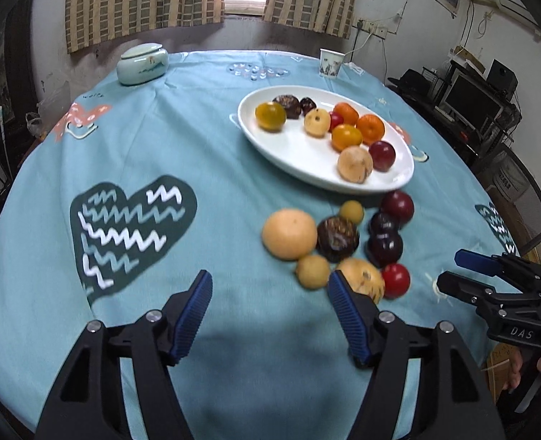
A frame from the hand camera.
Taking the brown wrinkled passion fruit seen at (x=337, y=237) as the reference, the paper cup seen at (x=330, y=62) is farther away by 29.8 cm.
Taking the blue tablecloth seen at (x=233, y=167) as the reference, the lidded ceramic jar seen at (x=143, y=63) is farther away by 10.4 cm.
Taking the surface at (x=156, y=345) as the reference, the surface at (x=406, y=163) is farther away by 20.2 cm.
Taking the surface at (x=243, y=319) as the reference, the surface at (x=337, y=81) is farther away by 35.3 cm.
Taking the surface at (x=180, y=351) as the reference, the surface at (x=400, y=200) is farther away by 13.6 cm.
In this image, the depth of the surface at (x=447, y=255) is roughly 20.5 cm.
The lidded ceramic jar seen at (x=143, y=63) and the blue tablecloth seen at (x=233, y=167) are 39.4 cm apart.
